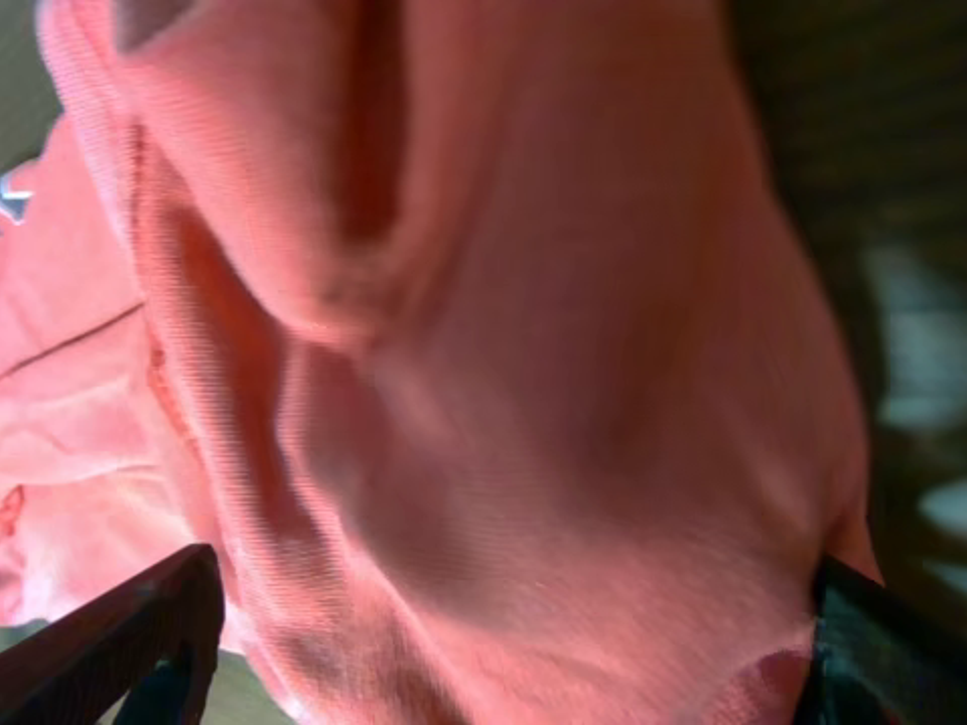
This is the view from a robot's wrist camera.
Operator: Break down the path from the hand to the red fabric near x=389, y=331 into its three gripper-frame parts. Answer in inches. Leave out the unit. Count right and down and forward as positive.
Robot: [-0.6, -1.5, 0.5]
